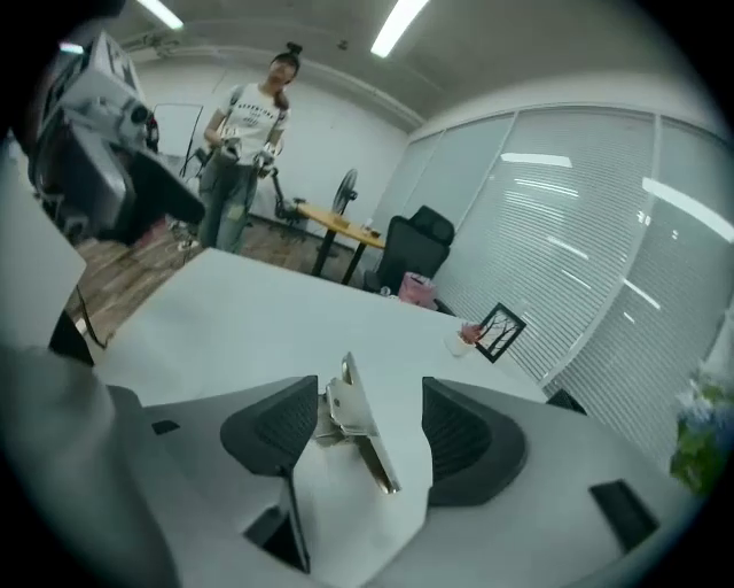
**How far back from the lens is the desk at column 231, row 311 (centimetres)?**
~21.1 centimetres

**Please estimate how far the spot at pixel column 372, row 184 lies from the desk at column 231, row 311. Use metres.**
~3.312 metres

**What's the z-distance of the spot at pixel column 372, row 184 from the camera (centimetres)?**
~283.4 centimetres

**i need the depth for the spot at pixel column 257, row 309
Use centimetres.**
~24.2 centimetres

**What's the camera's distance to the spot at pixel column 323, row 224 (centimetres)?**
~122.1 centimetres

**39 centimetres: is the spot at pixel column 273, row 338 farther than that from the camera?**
No

